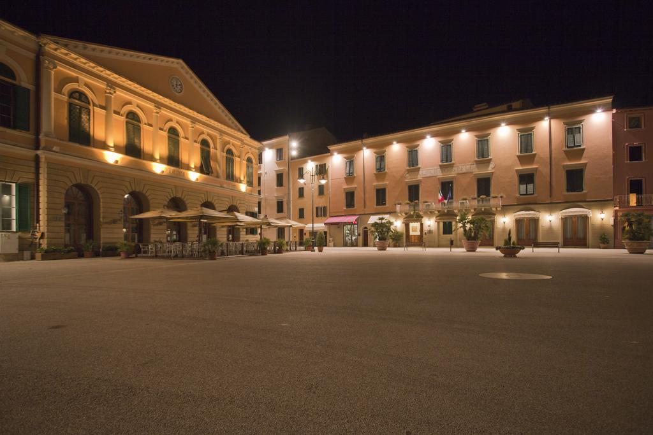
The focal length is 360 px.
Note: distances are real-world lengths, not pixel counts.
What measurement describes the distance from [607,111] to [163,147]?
35945mm

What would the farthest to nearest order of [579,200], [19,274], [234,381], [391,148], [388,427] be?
1. [391,148]
2. [579,200]
3. [19,274]
4. [234,381]
5. [388,427]

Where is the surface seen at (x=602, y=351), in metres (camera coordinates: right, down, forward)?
(2.94, 1.43, 3.82)

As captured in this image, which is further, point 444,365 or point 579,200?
point 579,200

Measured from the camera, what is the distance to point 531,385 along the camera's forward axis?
9.83ft

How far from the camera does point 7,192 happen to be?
727 inches

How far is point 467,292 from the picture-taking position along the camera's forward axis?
25.2 ft

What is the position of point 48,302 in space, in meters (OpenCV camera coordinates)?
(-5.29, 1.61, 6.83)

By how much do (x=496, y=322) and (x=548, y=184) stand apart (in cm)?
3150

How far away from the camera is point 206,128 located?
32844mm

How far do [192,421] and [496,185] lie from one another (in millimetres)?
35488

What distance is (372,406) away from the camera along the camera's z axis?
263 centimetres

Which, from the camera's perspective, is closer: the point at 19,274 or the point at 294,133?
the point at 19,274

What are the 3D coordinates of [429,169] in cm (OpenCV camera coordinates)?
(1054, -496, 3678)

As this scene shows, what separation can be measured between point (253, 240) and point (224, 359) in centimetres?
3598

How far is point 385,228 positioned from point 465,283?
2159 cm

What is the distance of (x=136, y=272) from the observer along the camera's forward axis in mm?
12383

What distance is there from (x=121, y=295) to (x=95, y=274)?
5458mm

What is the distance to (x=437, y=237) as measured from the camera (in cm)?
3553

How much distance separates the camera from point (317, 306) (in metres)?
6.28

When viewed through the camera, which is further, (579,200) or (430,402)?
(579,200)

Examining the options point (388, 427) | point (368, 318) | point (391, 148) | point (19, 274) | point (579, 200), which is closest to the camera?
point (388, 427)

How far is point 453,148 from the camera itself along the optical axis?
3572cm
